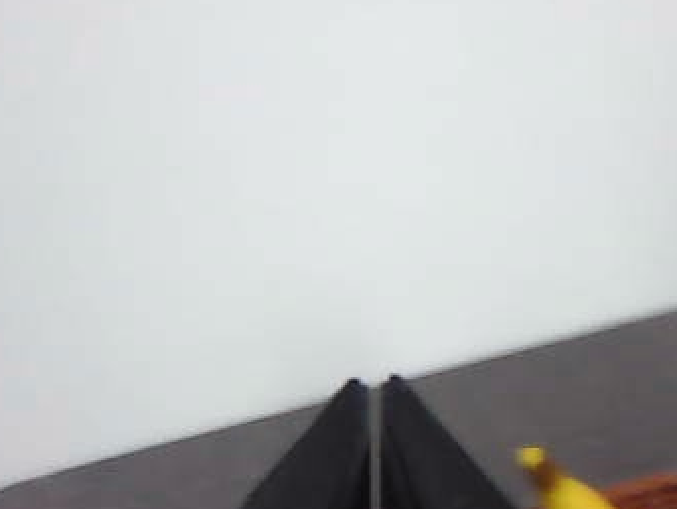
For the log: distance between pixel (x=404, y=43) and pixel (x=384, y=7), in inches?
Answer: 1.3 in
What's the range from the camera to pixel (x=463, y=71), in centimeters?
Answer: 73.9 cm
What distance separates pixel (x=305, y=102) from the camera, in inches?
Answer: 28.7 in
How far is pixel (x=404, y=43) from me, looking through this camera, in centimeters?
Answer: 72.7 cm
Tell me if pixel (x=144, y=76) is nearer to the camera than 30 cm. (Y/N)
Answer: N
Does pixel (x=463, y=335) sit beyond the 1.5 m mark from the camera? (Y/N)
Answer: N
